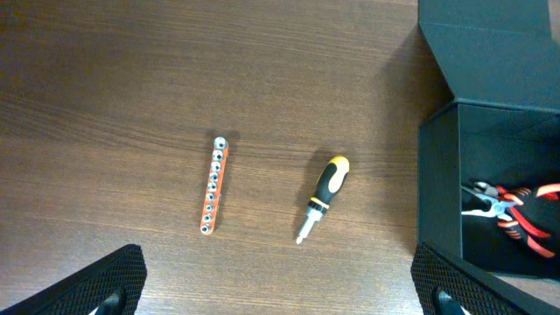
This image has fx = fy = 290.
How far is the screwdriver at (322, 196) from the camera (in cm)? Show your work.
Real size ≈ 12.0 cm
Edge pixels: (299, 243), (342, 157)
Size in pixels = √((342 − 299)² + (243 − 157)²) = 96 px
Distance = focal length × real size ÷ size in pixels = 290 × 12.0 ÷ 96 = 36.2 cm
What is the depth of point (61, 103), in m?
0.39
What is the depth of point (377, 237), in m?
0.36
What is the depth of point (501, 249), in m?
0.36
